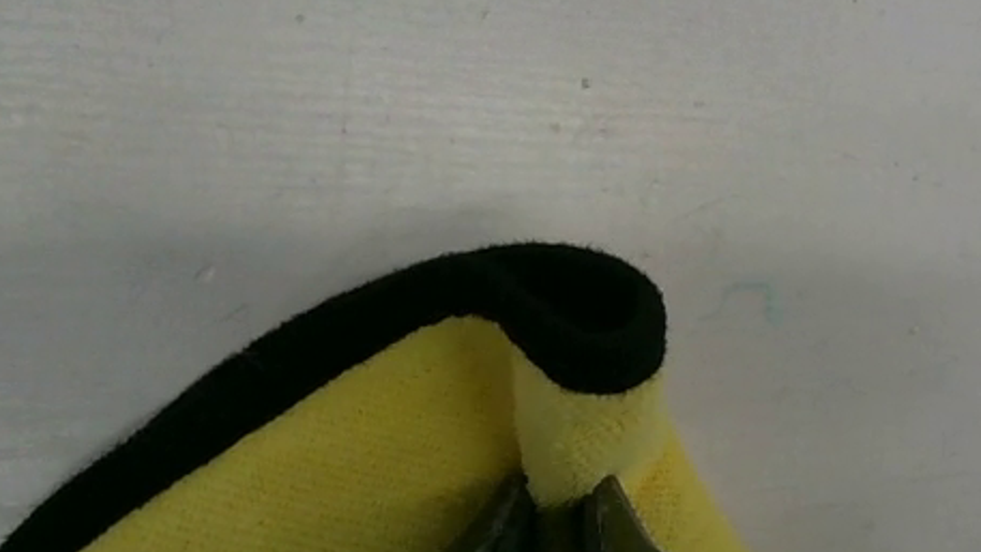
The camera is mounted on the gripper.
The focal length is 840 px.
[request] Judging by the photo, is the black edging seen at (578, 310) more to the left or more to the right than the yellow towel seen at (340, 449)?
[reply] Right
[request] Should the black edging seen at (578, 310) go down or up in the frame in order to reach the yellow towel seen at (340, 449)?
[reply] Down
